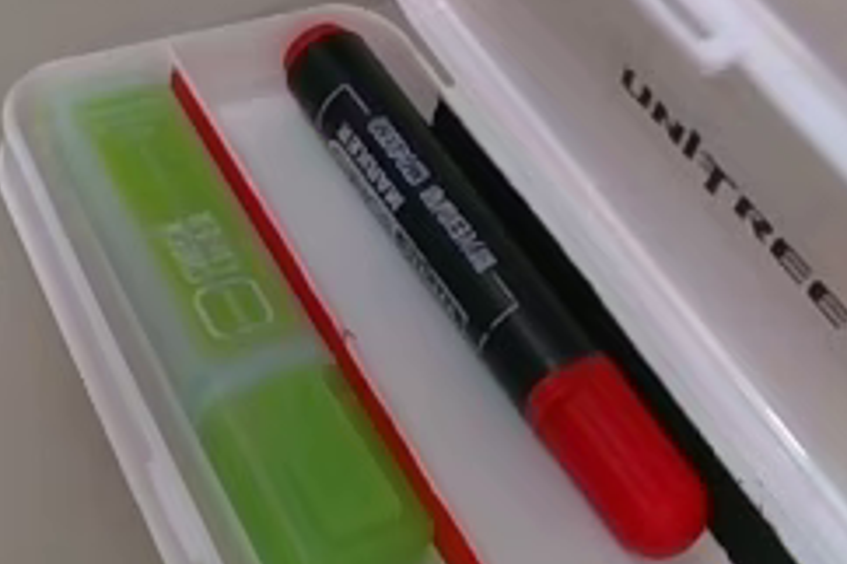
### To pick up the red marker located at (579, 401), how wide is it across? Reply in plain English.
A gripper closing on the red marker located at (579, 401) needs an opening of about 1.6 centimeters.

### Where along the depth axis is the lime-green marker located at (330, 513), counting from the camera? Reply in plain English.
The lime-green marker located at (330, 513) has a depth from the camera of 21.3 centimeters.

